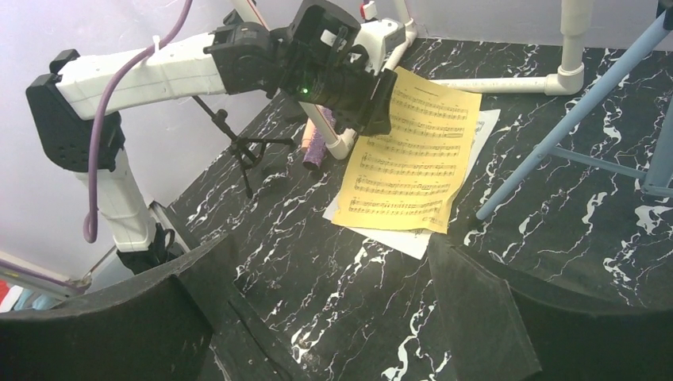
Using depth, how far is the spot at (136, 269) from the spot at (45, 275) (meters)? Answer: They're about 0.404 m apart.
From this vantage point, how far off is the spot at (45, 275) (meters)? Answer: The camera is 0.825 m from the spot at (45, 275).
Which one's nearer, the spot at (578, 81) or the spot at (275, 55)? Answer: Should be the spot at (275, 55).
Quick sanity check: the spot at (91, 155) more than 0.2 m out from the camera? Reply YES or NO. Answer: YES
